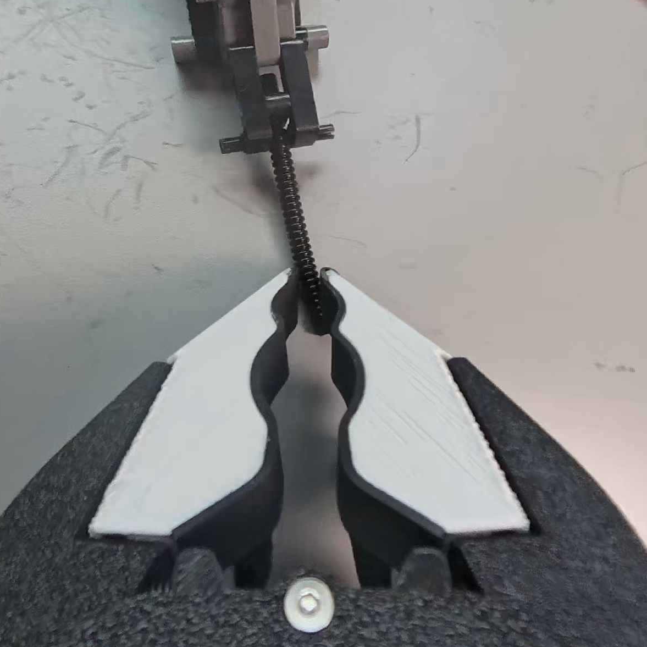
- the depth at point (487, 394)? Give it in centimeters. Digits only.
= 8.8
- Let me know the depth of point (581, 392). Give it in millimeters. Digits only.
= 171
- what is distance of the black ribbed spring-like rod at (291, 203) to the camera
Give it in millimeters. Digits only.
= 151
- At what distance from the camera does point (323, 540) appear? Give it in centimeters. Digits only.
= 14.5
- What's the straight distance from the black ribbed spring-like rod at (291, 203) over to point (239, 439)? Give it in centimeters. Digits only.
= 9.6
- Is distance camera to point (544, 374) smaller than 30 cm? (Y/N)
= Y
